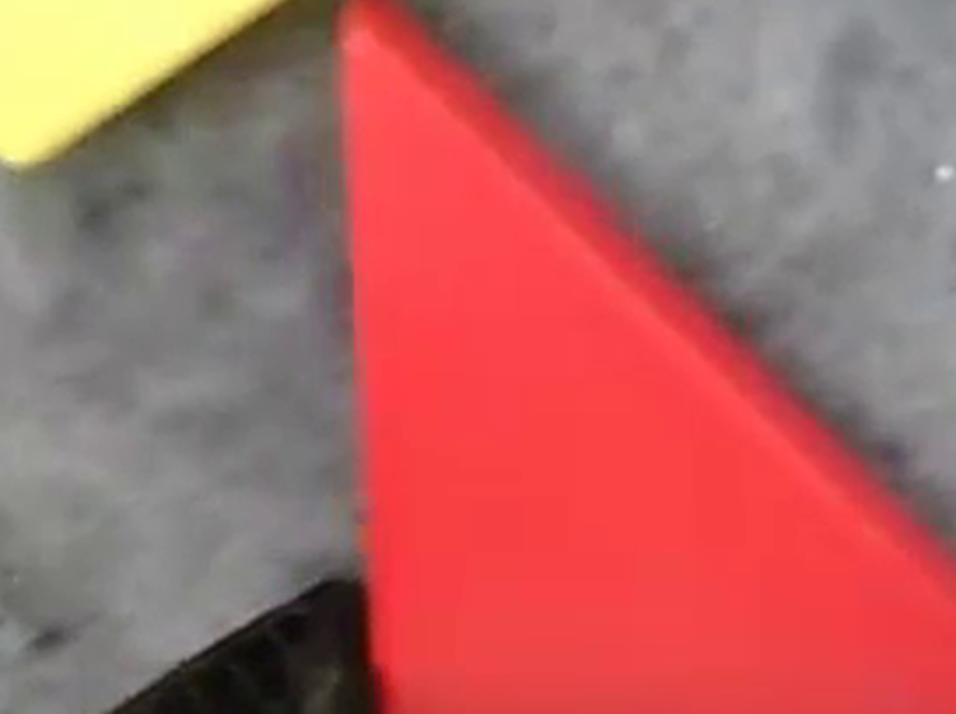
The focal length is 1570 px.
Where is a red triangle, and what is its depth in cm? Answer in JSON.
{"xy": [702, 701], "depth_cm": 11.1}
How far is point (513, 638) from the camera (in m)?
0.109
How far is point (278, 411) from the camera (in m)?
0.113
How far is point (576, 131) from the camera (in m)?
0.103
